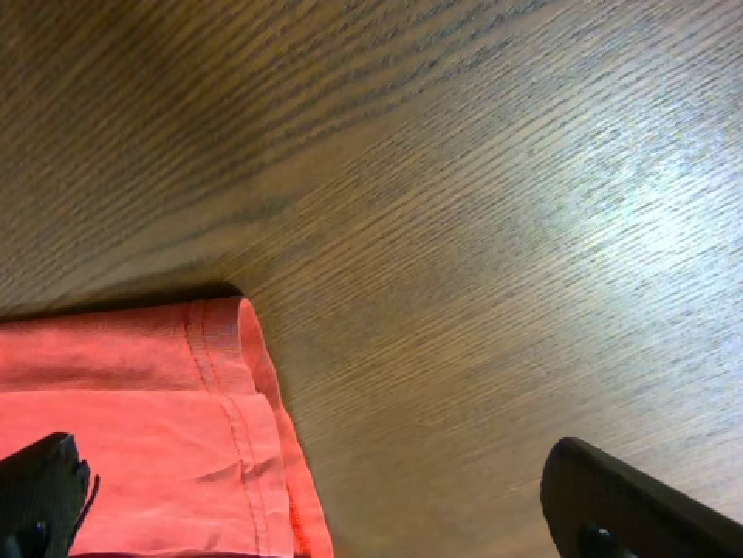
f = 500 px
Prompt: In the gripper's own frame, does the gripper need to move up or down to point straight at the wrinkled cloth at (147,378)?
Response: Down

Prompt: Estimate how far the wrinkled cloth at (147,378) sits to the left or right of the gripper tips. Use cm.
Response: Left 6.5 centimeters

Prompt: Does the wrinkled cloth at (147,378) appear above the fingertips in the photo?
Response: Yes

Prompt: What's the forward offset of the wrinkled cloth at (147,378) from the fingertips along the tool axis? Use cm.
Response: 8.9 centimeters

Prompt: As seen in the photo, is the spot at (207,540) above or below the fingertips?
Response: Below

